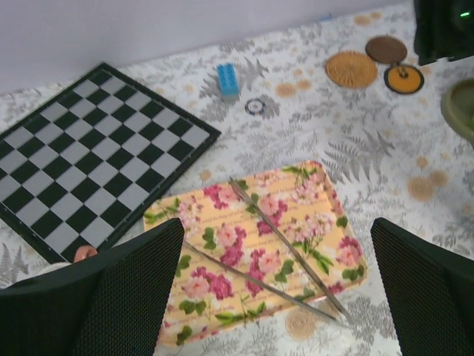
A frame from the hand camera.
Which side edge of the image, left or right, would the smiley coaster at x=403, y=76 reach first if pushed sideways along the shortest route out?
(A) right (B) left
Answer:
(A)
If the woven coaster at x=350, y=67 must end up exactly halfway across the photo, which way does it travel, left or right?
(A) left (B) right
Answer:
(A)
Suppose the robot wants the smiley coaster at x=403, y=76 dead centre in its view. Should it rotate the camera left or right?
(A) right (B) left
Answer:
(A)
